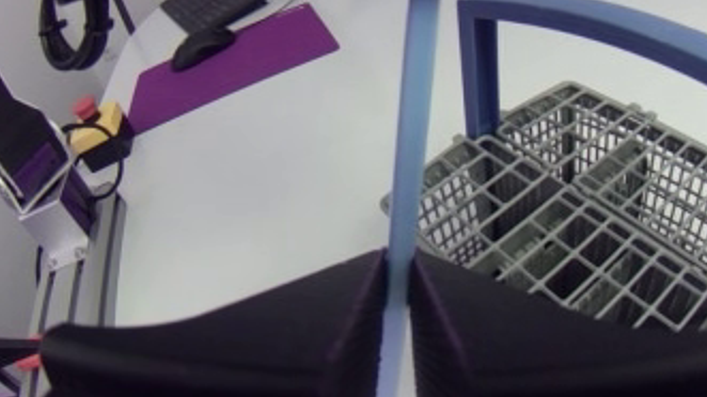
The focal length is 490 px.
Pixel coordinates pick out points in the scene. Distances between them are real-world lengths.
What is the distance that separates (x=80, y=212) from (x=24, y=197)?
0.228ft

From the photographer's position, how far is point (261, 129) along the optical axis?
574 mm

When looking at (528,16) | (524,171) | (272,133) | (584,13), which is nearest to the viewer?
(584,13)

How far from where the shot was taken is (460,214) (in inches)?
9.33

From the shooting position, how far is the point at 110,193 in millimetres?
496

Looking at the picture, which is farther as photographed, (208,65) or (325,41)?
(208,65)

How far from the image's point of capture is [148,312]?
1.333 ft

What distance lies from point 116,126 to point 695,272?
0.65 meters

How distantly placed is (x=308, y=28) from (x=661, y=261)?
2.272 feet

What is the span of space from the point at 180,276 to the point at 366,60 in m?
0.37

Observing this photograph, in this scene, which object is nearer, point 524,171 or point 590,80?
point 524,171

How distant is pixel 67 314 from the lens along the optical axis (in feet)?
1.22

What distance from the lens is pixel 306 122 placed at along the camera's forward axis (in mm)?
555

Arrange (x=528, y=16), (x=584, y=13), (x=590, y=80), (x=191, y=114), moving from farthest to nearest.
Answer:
(x=191, y=114), (x=590, y=80), (x=528, y=16), (x=584, y=13)

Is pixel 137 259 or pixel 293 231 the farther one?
pixel 137 259

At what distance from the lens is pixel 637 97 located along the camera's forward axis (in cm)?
42.2

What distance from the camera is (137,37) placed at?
1.05 m

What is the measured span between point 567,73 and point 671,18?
207 mm

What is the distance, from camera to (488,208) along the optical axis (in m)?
0.24

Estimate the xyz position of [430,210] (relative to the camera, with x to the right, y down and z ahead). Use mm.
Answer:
(39, 6, 248)

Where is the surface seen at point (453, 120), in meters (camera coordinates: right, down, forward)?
(0.102, -0.079, 0.482)

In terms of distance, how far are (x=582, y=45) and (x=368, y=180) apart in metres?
0.31

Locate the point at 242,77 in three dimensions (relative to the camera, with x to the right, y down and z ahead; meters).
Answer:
(-0.167, -0.175, 0.693)
